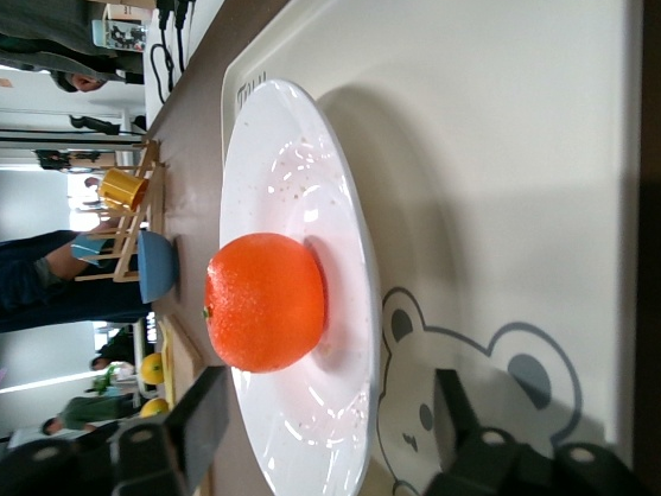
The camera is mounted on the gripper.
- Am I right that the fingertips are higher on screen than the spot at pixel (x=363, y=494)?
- Yes.
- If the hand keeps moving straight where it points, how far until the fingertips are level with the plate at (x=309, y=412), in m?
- 0.092 meters.
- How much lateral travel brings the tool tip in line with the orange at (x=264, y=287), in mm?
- 38 millimeters left.
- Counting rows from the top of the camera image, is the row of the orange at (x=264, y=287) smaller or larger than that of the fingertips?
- Smaller.
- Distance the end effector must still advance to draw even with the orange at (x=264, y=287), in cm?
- 6.8 centimeters.
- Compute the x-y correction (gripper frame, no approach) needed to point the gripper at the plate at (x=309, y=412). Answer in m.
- 0.020 meters left; 0.061 meters down.
